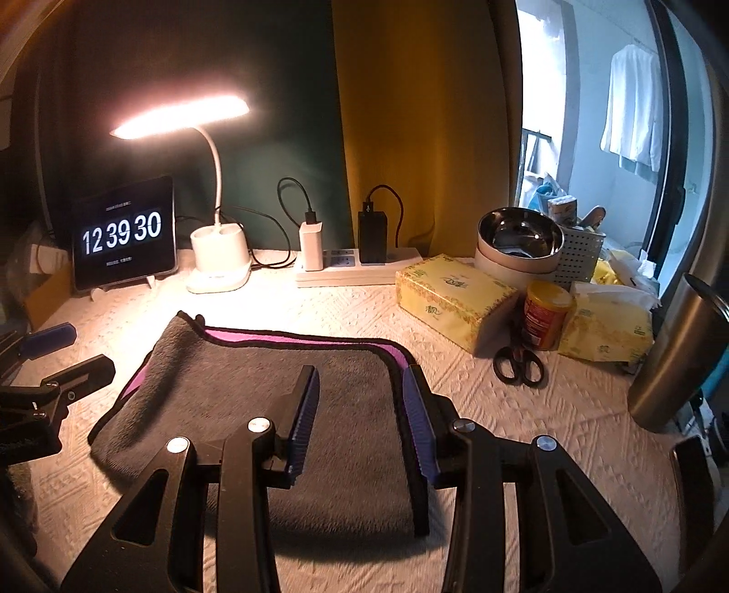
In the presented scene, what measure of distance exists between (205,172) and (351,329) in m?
0.36

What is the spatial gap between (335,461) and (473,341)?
6.86 inches

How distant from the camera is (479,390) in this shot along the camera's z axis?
0.24 meters

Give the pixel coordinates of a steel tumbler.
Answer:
(675, 361)

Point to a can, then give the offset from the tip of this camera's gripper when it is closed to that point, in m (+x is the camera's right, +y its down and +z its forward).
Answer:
(545,313), offset (0.194, -0.021, 0.124)

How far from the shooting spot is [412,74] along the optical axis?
0.928 ft

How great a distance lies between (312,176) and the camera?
38.5 cm

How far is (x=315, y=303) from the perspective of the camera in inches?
14.10

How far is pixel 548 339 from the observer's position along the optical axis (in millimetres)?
264

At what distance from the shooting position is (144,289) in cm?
37.3

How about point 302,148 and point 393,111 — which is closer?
point 393,111

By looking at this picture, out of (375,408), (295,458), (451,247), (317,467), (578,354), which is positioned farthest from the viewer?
(451,247)

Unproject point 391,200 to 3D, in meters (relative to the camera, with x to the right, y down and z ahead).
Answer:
(0.044, -0.145, 0.396)

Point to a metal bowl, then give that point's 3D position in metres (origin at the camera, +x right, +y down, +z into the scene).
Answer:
[520, 242], at (0.210, -0.074, 0.325)

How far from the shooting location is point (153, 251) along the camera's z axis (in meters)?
0.38

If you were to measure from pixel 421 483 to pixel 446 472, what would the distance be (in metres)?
0.12

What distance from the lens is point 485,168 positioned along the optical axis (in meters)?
0.34

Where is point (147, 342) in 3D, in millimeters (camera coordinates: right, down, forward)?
(-267, 55, 273)

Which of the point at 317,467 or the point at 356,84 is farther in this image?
the point at 356,84

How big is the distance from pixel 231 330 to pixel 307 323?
92mm
